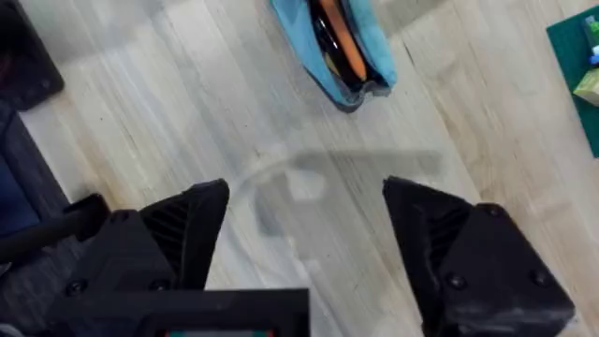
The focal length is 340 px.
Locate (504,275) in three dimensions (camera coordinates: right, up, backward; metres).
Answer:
(0.059, -0.033, -0.101)

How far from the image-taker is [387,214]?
0.411 metres

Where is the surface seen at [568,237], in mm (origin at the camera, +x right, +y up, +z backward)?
(314, -88, -405)

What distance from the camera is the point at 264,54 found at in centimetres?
40.1

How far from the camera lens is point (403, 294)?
42.0 cm

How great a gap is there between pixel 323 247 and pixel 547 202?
27.0cm

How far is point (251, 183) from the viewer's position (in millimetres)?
415

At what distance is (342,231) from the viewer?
41.5cm

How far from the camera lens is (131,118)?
41.3 cm

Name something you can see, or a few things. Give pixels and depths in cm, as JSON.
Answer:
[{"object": "bag", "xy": [370, 42], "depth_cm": 31.5}]

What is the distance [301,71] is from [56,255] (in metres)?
1.346

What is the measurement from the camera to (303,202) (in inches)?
16.31

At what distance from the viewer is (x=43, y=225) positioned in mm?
365

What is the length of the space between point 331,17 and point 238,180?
0.212 metres

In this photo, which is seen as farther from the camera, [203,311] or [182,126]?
[182,126]

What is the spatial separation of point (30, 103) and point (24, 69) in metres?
0.039

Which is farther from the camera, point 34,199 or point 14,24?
point 34,199

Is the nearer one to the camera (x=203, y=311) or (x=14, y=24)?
(x=203, y=311)
